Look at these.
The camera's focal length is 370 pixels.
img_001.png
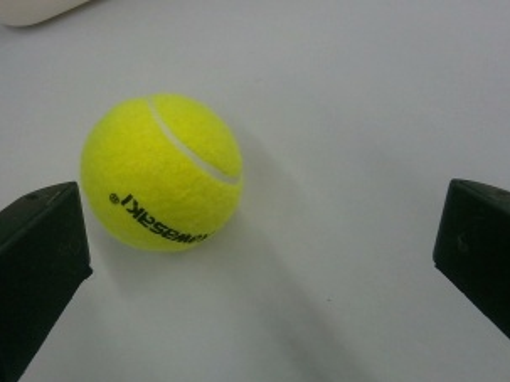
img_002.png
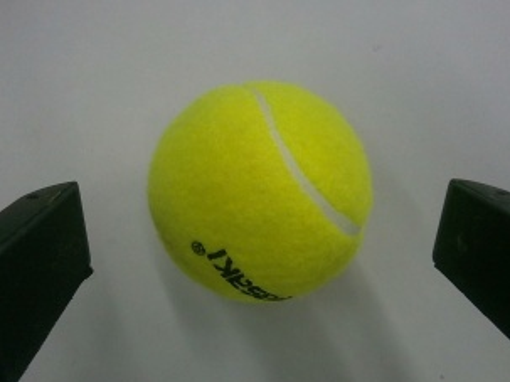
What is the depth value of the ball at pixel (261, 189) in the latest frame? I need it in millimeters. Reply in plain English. The distance from the camera to the ball at pixel (261, 189) in the latest frame comes out to 83mm.
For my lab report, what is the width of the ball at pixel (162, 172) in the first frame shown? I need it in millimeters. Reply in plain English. The estimated width of the ball at pixel (162, 172) in the first frame shown is 61mm.
